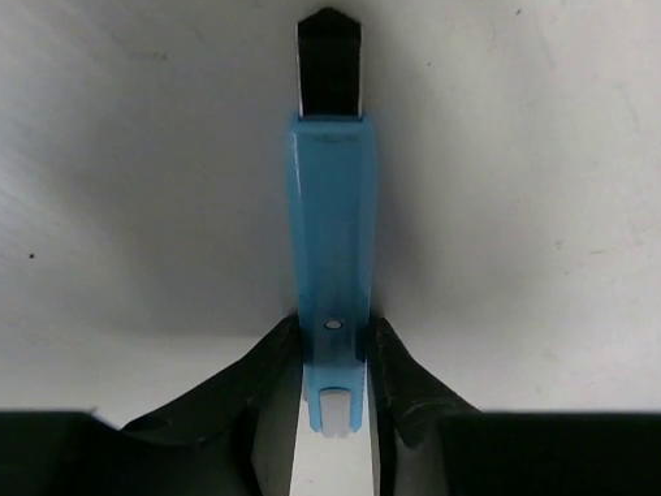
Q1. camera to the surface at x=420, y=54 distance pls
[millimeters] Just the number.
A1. 87

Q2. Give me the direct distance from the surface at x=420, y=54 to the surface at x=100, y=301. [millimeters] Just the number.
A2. 105

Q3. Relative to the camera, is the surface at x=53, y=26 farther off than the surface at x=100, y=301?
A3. Nope.

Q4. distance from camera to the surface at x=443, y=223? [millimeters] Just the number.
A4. 117

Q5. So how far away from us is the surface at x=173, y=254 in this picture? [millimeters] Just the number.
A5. 125

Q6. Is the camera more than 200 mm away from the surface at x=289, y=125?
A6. Nope.

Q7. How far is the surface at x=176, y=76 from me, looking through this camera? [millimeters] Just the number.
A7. 90

